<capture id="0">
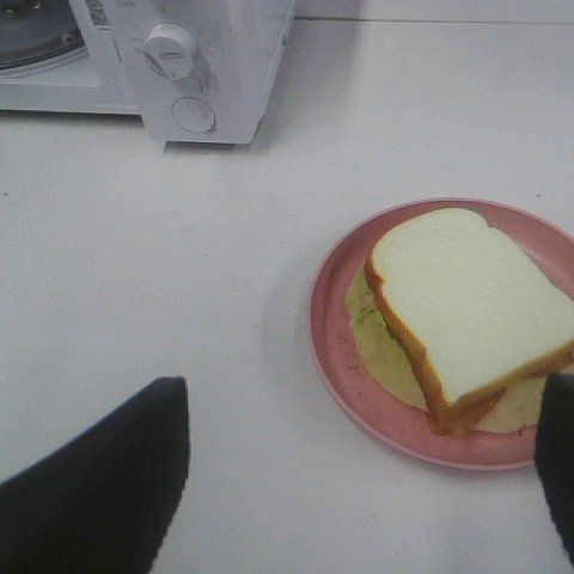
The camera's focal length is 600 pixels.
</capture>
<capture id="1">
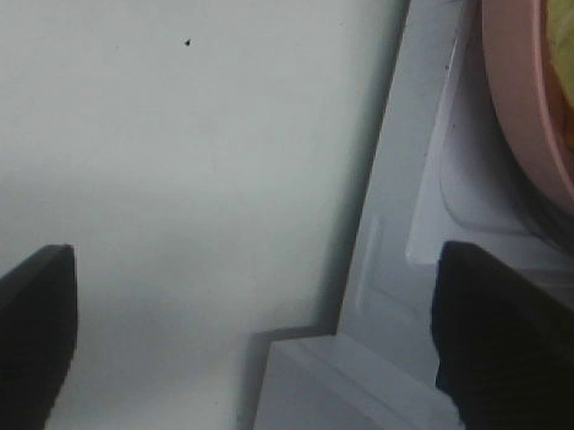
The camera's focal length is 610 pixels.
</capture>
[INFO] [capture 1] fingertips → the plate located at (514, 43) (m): 0.154
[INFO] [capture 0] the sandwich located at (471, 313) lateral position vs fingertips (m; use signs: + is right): 0.070
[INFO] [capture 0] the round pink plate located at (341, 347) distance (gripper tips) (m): 0.277
